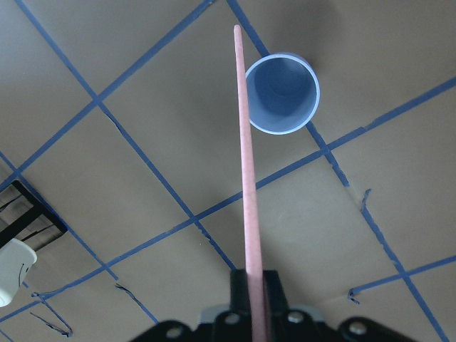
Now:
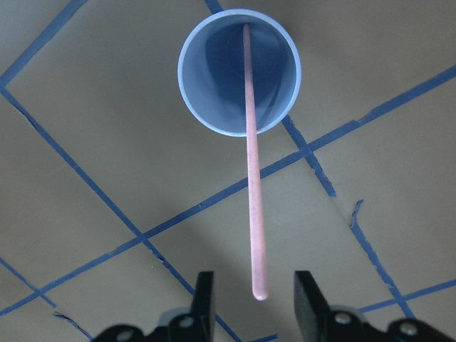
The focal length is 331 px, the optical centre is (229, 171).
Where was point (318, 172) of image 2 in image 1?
[335, 166]
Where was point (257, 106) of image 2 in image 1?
[289, 115]
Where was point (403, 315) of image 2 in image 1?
[407, 289]
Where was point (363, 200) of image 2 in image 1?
[370, 189]
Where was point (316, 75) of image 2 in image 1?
[333, 94]
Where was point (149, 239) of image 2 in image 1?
[199, 221]
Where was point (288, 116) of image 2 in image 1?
[312, 123]
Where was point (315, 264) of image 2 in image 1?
[332, 242]
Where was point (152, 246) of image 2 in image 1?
[202, 227]
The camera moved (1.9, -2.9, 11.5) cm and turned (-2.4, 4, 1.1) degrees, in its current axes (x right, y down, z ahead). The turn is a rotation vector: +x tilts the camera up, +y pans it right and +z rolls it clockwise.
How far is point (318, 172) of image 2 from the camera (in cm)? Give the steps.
Same point in image 1: (335, 166)
Lens distortion: small
Without the rotation = (335, 166) rotated by (2.4, -4, -1.1) degrees = (310, 151)
Shift in y = 151 − 172 = -21 px
Pixels from centre = 151 − 171 = -20 px
Depth = (focal length × move down − pixels from centre × move ahead) ÷ shift = (331 × (-2.9) − (-20) × 11.5) ÷ (-21) = (-959.9 − (-230)) ÷ (-21) = -729.9 ÷ (-21) = 34.8 cm
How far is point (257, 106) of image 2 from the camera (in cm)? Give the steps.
Same point in image 1: (289, 115)
Lens distortion: small
Without the rotation = (289, 115) rotated by (2.4, -4, -1.1) degrees = (265, 100)
Shift in x = 265 − 257 = 8 px, too small to triangulate
Depth by eye ≈ 26.4 cm
